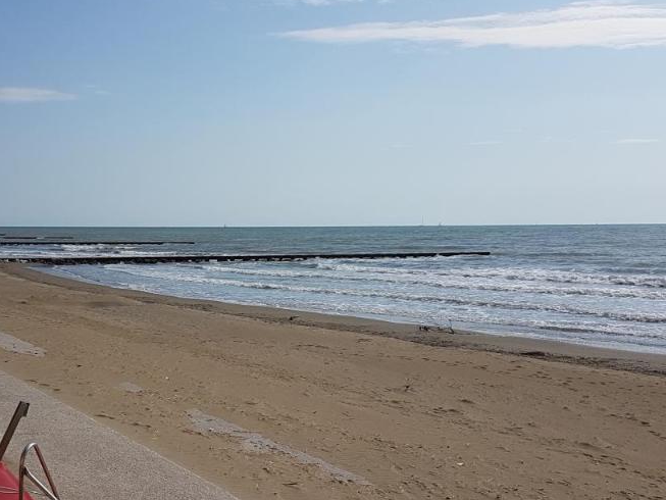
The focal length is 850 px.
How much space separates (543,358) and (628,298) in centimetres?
1325

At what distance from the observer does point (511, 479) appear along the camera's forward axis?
23.3ft

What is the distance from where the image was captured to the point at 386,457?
24.7 feet

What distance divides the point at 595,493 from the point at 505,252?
60469mm

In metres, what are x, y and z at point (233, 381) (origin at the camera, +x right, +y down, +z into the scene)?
(-1.32, 1.73, 11.08)

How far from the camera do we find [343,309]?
2375 centimetres

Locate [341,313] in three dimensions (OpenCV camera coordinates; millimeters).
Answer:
(198, 1697, 22549)

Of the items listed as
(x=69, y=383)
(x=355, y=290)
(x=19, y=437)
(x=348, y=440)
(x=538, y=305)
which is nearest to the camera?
(x=19, y=437)

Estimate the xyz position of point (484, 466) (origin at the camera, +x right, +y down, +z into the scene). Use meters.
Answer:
(1.31, 1.89, 7.46)

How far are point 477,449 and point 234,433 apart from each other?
7.56 ft

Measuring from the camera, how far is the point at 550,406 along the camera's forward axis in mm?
10497

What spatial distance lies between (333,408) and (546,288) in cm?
2267

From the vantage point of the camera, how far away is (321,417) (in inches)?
358

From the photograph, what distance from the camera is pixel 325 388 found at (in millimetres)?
11080

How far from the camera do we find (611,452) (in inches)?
329

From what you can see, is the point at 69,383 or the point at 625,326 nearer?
the point at 69,383

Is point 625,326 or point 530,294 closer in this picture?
point 625,326

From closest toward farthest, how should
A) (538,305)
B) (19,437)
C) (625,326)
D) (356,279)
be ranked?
(19,437)
(625,326)
(538,305)
(356,279)

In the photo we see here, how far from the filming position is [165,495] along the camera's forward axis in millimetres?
5572

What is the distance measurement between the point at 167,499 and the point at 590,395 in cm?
730

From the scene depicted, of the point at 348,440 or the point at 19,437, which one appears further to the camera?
the point at 348,440

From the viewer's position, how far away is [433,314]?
22342mm

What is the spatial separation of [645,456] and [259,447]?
368cm
